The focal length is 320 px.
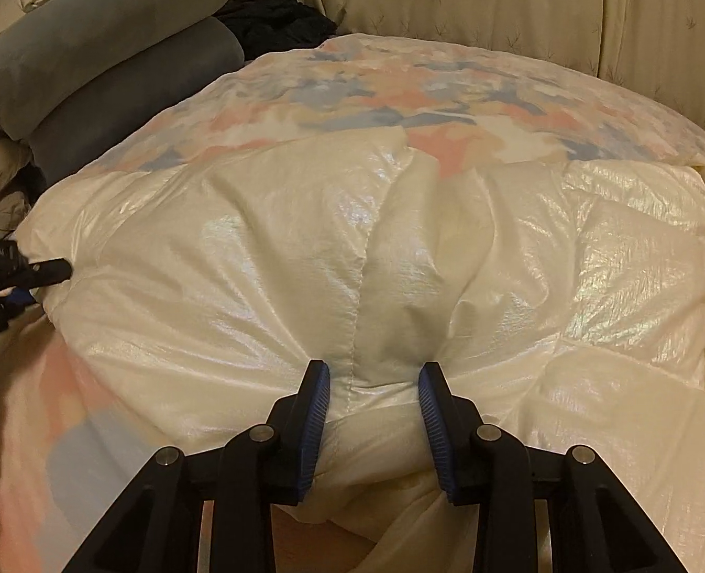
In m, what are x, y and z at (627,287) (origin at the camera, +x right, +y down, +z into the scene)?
(0.169, 0.000, 0.144)

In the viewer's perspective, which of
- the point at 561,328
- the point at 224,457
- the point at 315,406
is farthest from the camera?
the point at 561,328

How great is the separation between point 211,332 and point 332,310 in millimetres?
59

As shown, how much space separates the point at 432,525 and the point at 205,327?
0.415ft

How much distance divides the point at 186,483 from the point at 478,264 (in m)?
0.140

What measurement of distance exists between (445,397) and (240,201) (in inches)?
5.36

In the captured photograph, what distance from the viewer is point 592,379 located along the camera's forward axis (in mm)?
123

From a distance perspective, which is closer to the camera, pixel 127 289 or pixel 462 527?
pixel 462 527

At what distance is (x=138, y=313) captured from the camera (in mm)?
149

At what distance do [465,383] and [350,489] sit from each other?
0.207ft

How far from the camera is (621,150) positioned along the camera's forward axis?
30.4 cm

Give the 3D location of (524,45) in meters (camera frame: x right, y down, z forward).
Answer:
(0.649, -0.934, 0.843)

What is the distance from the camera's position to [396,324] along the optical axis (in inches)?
4.91

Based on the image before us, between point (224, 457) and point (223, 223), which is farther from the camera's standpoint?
point (223, 223)

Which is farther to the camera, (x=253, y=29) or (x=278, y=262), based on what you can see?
(x=253, y=29)

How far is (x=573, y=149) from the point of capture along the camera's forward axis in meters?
0.282

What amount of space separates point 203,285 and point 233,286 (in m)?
0.018

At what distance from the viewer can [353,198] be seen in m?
0.149

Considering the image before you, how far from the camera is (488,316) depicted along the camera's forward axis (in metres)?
0.129

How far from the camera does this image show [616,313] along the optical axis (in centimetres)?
13.9

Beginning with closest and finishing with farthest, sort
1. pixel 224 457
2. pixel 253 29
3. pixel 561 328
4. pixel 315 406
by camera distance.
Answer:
pixel 224 457
pixel 315 406
pixel 561 328
pixel 253 29

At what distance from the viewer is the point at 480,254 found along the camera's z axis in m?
0.143

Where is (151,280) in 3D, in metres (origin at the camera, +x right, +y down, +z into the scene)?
(-0.114, -0.004, 0.156)
